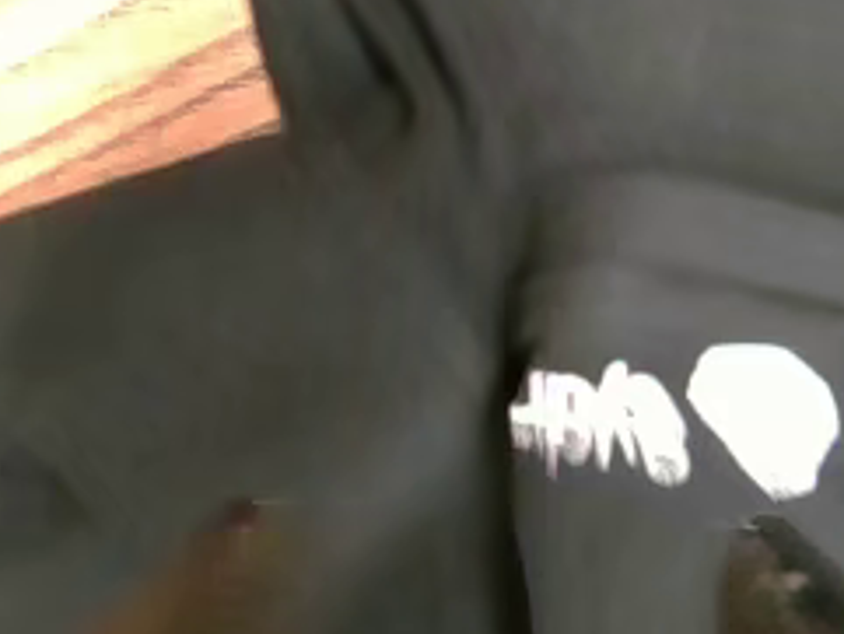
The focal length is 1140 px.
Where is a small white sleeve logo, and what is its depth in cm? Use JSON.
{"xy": [765, 404], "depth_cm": 18.0}
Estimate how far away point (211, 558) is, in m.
0.081
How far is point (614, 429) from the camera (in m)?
0.177
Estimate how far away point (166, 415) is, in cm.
18.2
